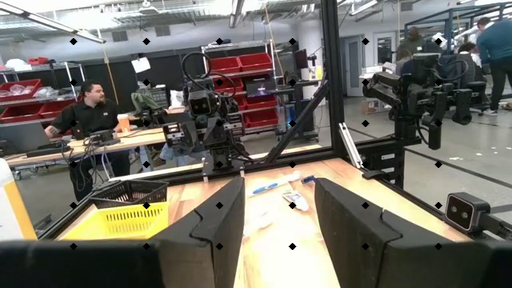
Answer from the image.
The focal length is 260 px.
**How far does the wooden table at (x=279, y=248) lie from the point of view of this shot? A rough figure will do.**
0.4 metres

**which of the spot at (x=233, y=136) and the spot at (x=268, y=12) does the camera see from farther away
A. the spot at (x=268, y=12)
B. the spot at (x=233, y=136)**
A. the spot at (x=268, y=12)

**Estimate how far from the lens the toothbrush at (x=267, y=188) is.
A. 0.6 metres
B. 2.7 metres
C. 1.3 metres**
A. 0.6 metres

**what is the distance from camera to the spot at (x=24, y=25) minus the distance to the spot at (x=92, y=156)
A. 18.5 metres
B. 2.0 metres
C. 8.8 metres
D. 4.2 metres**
B. 2.0 metres

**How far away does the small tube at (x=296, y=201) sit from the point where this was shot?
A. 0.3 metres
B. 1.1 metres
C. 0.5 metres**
C. 0.5 metres

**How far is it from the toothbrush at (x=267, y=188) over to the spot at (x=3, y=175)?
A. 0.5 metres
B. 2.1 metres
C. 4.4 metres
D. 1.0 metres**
A. 0.5 metres

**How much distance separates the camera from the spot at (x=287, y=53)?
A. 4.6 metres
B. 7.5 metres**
A. 4.6 metres

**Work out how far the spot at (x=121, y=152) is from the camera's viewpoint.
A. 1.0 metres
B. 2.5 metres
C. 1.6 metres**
B. 2.5 metres

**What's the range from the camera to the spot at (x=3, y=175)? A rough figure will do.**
0.3 metres

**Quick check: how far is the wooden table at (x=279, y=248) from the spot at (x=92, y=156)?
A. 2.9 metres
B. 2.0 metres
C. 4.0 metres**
B. 2.0 metres

